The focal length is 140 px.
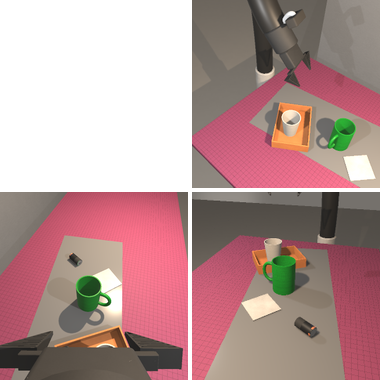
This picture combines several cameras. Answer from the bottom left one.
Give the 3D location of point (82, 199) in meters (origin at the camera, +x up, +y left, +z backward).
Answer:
(0.513, 0.069, -0.813)

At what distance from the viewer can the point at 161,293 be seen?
0.488m

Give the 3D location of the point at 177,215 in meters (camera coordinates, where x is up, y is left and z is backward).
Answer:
(0.396, -0.465, -0.777)

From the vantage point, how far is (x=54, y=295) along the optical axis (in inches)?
17.99

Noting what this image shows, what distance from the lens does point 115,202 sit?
2.672ft

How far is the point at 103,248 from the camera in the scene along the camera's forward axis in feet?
1.956

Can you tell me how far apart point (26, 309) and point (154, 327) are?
40.0 cm

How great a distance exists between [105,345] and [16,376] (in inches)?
9.20

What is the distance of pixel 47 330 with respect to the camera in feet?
1.293

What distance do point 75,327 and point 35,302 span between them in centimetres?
15.7

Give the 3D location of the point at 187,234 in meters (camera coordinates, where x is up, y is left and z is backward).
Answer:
(0.695, -1.269, -1.890)

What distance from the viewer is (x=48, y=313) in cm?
42.3

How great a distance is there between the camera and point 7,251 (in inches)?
27.52

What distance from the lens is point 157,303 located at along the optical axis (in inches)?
18.31

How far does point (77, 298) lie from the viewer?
0.390 m
